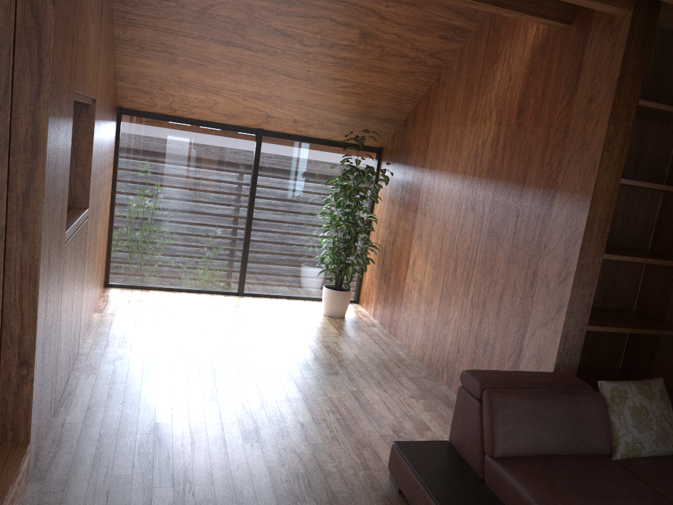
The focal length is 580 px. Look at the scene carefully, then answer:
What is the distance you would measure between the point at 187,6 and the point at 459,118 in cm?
199

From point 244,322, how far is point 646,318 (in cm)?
291

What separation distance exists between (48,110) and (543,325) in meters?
2.50

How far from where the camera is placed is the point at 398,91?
15.6 feet

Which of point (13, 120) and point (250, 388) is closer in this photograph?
point (13, 120)

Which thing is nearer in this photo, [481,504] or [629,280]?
[481,504]

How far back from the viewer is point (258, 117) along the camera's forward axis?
5.06 m

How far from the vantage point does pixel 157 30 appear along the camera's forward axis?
402cm

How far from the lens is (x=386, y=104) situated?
4.91m

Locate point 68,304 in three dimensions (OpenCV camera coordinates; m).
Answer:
(-1.42, 0.25, 2.98)

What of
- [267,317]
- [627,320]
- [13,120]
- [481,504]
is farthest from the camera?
[267,317]

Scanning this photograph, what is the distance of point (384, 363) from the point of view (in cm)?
426

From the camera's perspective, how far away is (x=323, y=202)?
5.57 metres

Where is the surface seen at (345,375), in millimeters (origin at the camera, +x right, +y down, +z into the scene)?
(-5, 808, 3926)

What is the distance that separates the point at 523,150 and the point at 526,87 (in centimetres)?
37

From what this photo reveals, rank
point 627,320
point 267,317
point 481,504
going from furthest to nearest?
point 267,317
point 627,320
point 481,504

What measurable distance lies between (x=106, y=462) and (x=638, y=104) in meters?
2.95

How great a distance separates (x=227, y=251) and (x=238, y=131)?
1095 mm

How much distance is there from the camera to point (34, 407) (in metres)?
2.31

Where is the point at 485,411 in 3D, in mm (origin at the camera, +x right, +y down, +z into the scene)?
(603, 673, 2523)

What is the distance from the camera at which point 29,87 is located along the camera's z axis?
6.68ft

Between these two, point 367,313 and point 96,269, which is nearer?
point 96,269

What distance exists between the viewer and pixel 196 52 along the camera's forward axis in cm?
425
